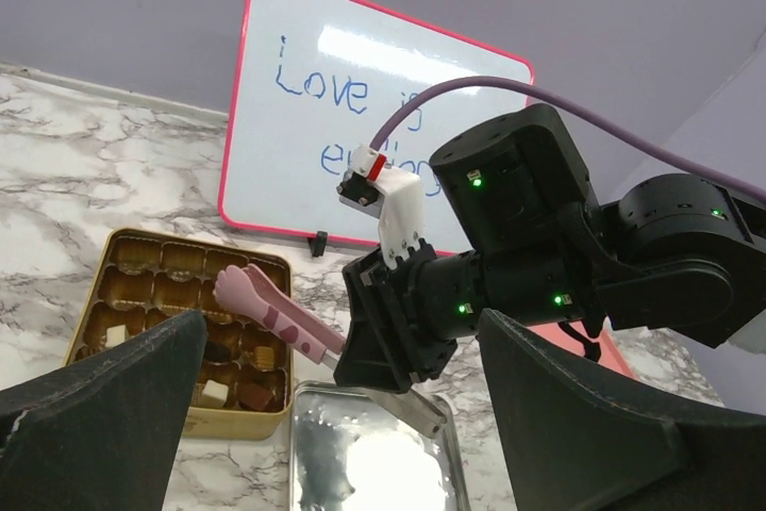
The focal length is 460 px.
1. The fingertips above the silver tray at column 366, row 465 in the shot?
Yes.
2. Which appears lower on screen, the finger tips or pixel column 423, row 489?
Pixel column 423, row 489 is lower in the image.
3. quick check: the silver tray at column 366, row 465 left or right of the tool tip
right
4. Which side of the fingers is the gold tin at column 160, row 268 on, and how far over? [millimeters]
197 millimeters left, more or less.
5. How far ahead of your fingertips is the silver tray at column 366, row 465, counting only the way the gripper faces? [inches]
2.1 inches or so.
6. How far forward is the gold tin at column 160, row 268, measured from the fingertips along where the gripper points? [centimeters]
Estimated 21.4 centimeters.
